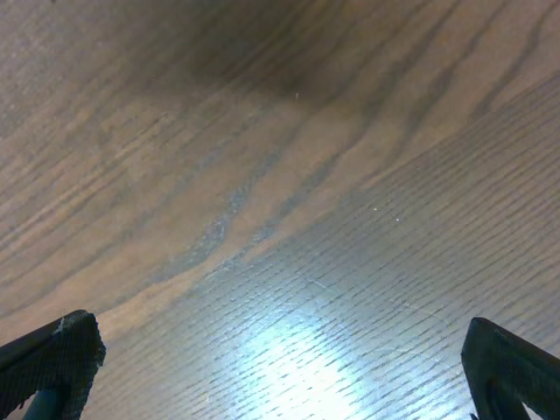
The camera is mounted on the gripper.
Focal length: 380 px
Please report the distance between the lens and pixel x=89, y=189. A rough figure will do. -> Approximately 21 cm.
distance camera pixel x=228, y=217
A rough figure will do. -> Maybe 21 cm.
Is the camera more than 9 cm away from pixel x=422, y=88? -> Yes.
